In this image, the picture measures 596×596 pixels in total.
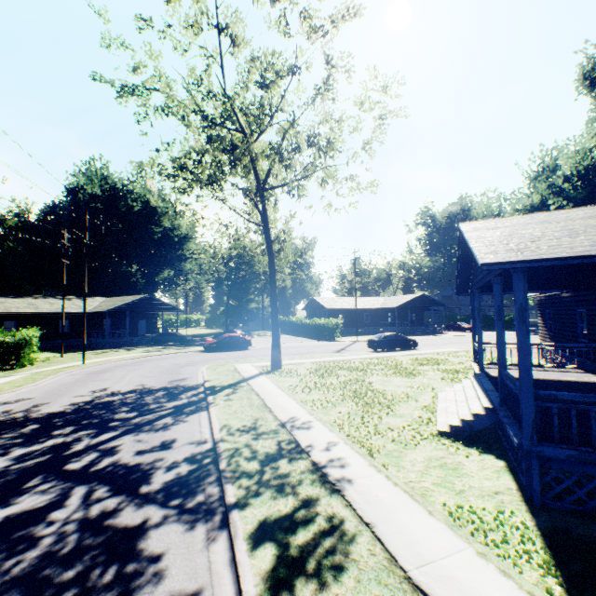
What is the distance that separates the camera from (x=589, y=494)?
5.76 meters

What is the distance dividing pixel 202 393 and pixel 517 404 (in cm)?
1214

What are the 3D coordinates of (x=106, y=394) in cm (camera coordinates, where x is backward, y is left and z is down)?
(-1407, 904, 455)

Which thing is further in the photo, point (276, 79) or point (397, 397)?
point (276, 79)

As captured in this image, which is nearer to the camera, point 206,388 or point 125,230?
point 206,388

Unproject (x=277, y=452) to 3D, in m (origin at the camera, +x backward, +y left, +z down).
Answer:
(-7.60, 0.53, 3.93)

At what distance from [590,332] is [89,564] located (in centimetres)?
1952

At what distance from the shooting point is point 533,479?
18.0ft

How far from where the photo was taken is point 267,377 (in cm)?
1664

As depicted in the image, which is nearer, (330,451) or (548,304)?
(330,451)

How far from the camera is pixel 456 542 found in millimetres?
4520

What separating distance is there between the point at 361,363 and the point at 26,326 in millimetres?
37267

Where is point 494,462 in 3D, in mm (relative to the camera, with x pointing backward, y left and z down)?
(-7066, -4648, 3898)

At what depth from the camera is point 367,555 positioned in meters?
4.30

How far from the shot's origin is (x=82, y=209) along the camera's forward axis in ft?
165

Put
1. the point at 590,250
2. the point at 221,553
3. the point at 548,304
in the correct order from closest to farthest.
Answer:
the point at 221,553
the point at 590,250
the point at 548,304

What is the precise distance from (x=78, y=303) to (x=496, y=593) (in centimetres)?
4835

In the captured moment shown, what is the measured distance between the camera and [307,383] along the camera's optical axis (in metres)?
15.5

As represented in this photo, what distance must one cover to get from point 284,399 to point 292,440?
162 inches

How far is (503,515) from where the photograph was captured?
205 inches

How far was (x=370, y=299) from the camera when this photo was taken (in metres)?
57.4

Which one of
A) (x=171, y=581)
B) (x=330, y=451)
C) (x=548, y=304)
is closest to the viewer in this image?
(x=171, y=581)

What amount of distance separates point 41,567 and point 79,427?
6.52m
